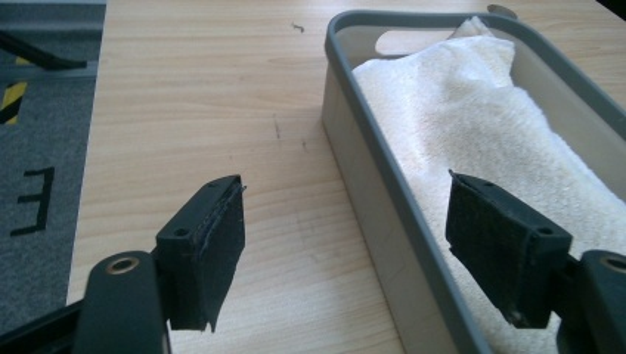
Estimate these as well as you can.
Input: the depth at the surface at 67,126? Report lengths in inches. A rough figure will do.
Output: 37 in.
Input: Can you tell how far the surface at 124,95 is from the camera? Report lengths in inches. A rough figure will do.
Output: 11 in.
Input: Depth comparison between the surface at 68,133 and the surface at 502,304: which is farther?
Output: The surface at 68,133.
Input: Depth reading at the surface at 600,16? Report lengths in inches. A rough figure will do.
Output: 21 in.
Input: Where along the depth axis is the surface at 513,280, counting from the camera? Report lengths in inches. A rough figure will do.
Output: 3 in.
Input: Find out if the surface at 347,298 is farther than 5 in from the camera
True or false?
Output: True.
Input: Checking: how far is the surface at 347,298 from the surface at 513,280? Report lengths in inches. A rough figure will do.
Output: 6 in.
